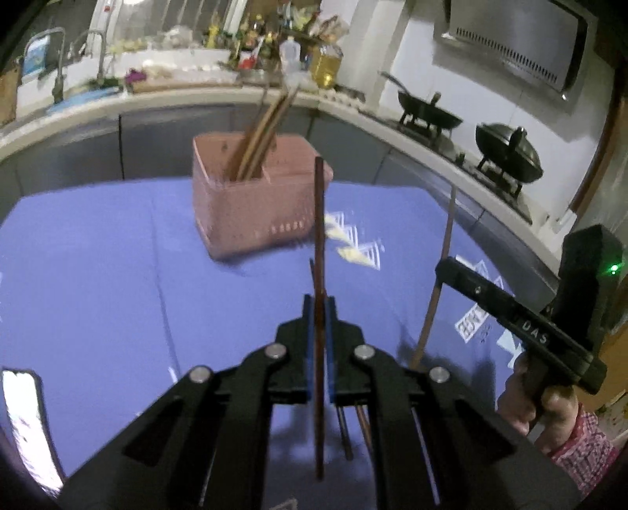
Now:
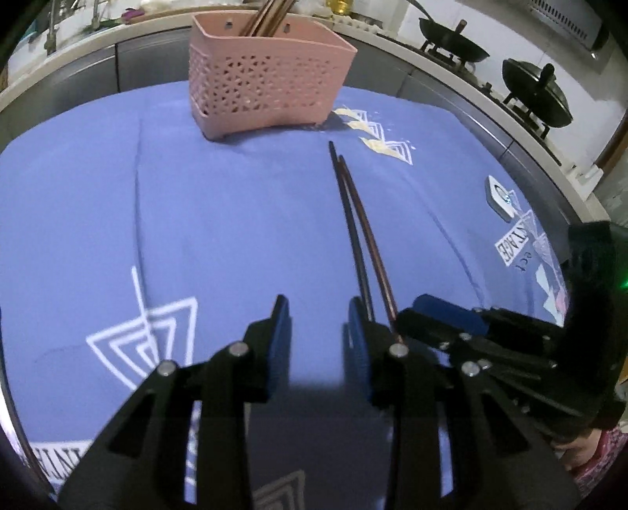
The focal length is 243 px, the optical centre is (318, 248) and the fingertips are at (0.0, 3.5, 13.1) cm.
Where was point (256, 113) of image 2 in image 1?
[251, 239]
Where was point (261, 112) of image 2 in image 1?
[255, 238]
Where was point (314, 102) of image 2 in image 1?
[297, 224]
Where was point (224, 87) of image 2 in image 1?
[225, 225]
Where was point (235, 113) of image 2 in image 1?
[235, 241]
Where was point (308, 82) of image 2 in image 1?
[292, 213]
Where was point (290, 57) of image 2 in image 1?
[277, 197]
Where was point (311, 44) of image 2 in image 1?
[294, 183]
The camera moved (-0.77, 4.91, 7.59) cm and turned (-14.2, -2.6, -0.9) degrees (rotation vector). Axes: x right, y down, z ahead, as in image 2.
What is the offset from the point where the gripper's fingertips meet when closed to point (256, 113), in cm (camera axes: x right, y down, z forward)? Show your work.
In image 1: (251, 239)
Lens distortion: too large to triangulate
Depth by eye ≈ 20.6 cm
Right of the camera ≈ -6.1 cm
Down from the camera ≈ -13.2 cm
Offset = (right, down, depth) - fingertips = (-6.1, -13.2, 20.6) - (0.0, 3.5, 13.1) = (-6.1, -16.7, 7.5) cm
Is that point where the fingertips would close? no
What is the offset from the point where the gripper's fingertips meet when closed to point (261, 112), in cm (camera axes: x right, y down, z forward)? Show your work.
In image 1: (255, 238)
Lens distortion: too large to triangulate
Depth by eye ≈ 20.8 cm
Right of the camera ≈ -5.5 cm
Down from the camera ≈ -13.5 cm
Offset = (right, down, depth) - fingertips = (-5.5, -13.5, 20.8) - (0.0, 3.5, 13.1) = (-5.5, -17.0, 7.7) cm
Is that point where the fingertips would close? no
